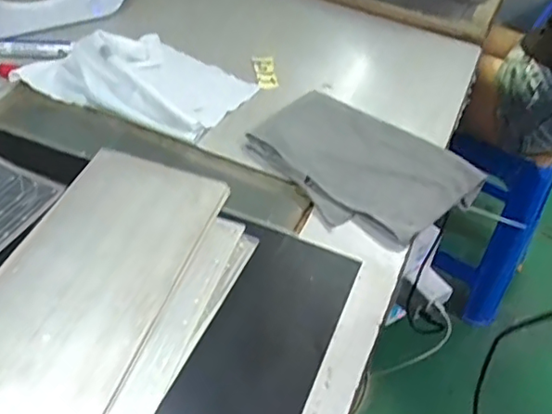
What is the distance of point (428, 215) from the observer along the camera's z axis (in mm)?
476

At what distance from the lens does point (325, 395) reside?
1.164ft

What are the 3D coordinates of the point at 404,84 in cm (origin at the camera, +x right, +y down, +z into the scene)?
(18.5, -17.6, 85.7)

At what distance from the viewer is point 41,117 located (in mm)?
534

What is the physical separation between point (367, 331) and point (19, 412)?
0.22m

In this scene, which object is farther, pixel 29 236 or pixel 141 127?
pixel 141 127

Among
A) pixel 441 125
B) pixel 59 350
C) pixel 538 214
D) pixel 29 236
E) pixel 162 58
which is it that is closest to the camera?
pixel 59 350

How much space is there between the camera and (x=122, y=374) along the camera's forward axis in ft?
1.14

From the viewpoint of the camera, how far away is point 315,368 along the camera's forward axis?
1.225 ft

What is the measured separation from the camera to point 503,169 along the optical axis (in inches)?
52.01

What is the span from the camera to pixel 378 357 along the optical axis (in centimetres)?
105.6

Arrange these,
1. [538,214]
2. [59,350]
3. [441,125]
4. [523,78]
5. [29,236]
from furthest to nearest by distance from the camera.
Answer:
1. [538,214]
2. [523,78]
3. [441,125]
4. [29,236]
5. [59,350]

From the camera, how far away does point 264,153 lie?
51.0cm

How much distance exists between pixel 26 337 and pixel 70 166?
16.1cm

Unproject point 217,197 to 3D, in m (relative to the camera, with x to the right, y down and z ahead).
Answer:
(-0.046, -0.008, 0.462)

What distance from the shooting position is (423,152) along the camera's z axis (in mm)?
533

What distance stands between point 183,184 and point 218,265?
85 millimetres

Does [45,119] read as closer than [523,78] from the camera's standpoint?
Yes

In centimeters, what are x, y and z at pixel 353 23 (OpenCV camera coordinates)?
(10.6, -25.2, 81.6)

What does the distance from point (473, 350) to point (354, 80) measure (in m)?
0.99

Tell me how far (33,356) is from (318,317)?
0.599 ft

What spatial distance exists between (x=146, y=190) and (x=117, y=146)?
90mm

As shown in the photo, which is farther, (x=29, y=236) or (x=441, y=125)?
(x=441, y=125)
